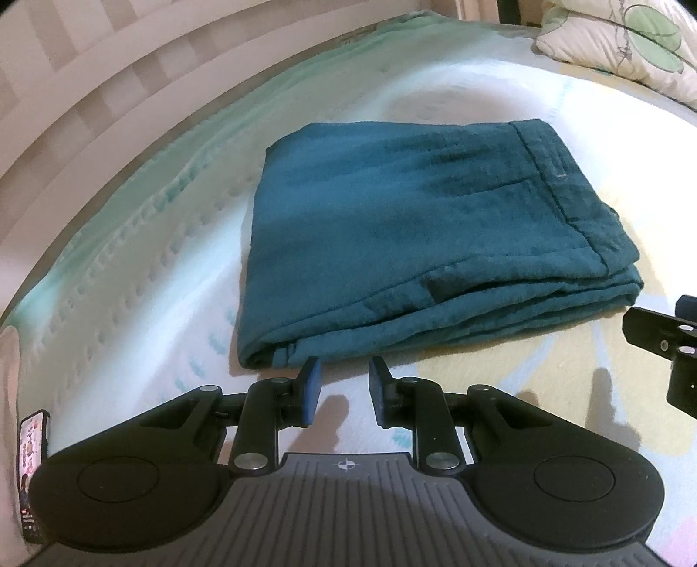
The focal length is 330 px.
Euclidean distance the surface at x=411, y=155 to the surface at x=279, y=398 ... 214 mm.
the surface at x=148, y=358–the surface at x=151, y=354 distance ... 4 mm.
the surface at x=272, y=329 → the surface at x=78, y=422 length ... 222 mm.
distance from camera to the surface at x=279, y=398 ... 96 mm.
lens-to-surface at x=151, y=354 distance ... 226 mm.
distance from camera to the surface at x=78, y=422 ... 204 mm.
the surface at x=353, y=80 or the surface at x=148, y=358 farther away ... The surface at x=353, y=80.
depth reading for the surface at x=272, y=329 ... 173 mm.
